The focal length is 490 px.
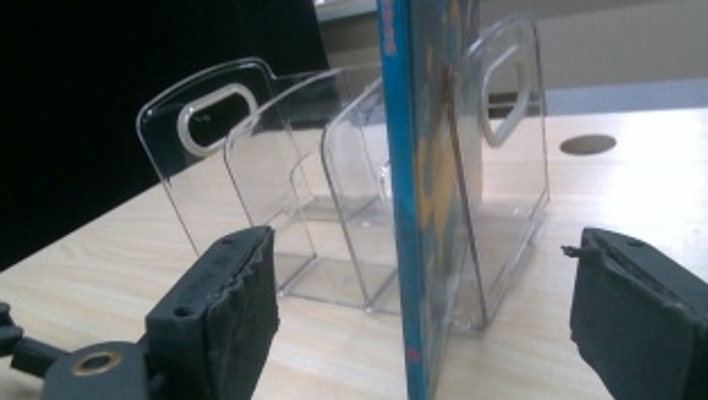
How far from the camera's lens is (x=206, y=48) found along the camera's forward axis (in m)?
1.689

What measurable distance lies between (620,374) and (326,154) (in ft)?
0.703

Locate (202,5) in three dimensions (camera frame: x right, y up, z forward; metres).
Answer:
(-0.485, 0.624, 1.636)

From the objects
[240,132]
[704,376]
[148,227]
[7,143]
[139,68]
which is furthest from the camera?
[139,68]

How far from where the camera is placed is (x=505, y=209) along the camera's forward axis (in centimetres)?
38.4

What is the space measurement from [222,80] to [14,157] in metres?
1.138

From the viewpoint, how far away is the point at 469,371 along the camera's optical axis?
251 millimetres

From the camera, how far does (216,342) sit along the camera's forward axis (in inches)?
2.80

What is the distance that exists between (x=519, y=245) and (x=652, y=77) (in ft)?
4.580

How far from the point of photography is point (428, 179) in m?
0.183

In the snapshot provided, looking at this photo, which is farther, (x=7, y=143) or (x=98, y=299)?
(x=7, y=143)

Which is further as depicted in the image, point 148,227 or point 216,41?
point 216,41

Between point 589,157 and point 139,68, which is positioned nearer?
point 589,157

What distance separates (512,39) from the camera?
0.886 ft

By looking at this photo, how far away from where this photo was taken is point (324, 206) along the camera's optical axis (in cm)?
47.5

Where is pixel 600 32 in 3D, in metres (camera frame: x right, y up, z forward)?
(0.734, 0.497, 1.444)

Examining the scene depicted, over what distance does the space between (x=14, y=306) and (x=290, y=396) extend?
348 millimetres

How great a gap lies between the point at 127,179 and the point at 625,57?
153.3 cm

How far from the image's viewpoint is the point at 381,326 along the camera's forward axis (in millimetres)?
303

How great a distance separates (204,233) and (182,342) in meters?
0.331

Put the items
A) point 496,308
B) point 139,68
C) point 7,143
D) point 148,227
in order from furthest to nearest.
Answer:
point 139,68, point 7,143, point 148,227, point 496,308

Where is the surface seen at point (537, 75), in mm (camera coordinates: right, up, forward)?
(117, 79, 311)

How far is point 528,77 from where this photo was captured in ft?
0.973
